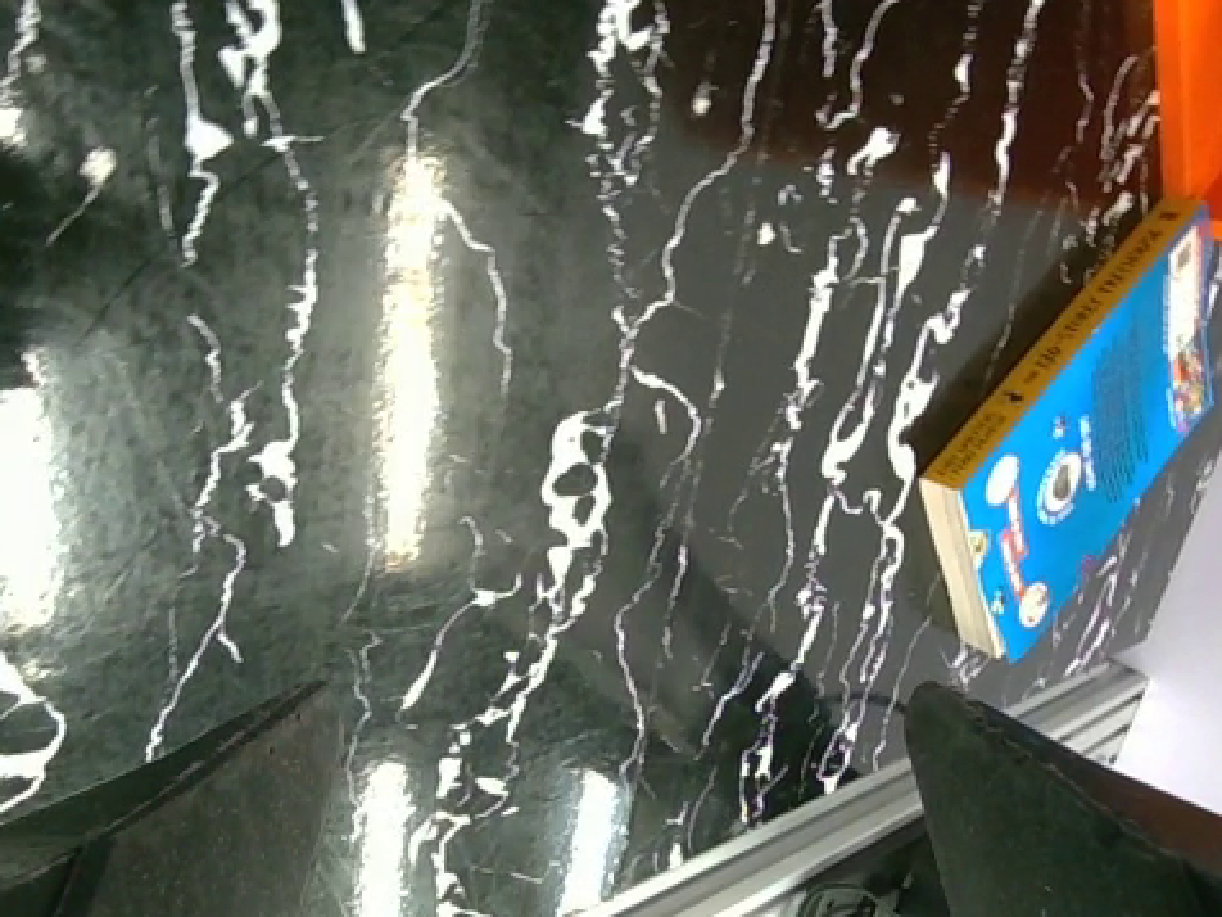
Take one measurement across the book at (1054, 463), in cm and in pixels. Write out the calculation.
Actual size ~ 20.5 cm
Edges: (951, 594), (1206, 275)
Size in pixels = sqrt((1206 - 951)**2 + (594 - 275)**2) = 408 px
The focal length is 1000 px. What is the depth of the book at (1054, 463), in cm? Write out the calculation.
Depth = focal length * actual size / size in pixels = 1000 * 20.5 / 408 = 50.2 cm
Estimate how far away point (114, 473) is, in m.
0.211
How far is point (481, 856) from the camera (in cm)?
33.9
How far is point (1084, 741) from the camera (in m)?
0.735
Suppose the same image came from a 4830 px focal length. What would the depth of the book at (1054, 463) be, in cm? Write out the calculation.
Depth = focal length * actual size / size in pixels = 4830 * 20.5 / 408 = 242.7 cm
